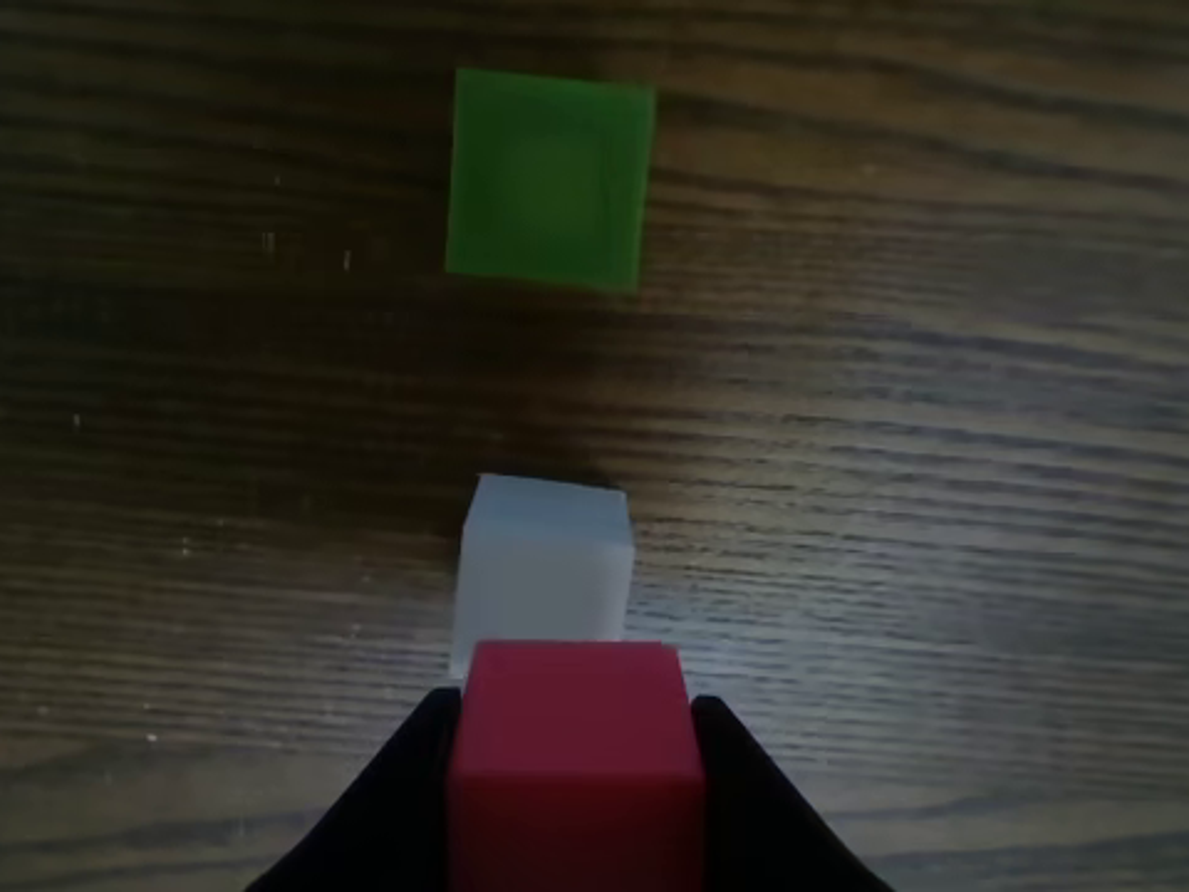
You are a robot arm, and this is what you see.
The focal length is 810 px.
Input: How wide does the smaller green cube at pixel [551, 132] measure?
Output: 2.5 cm
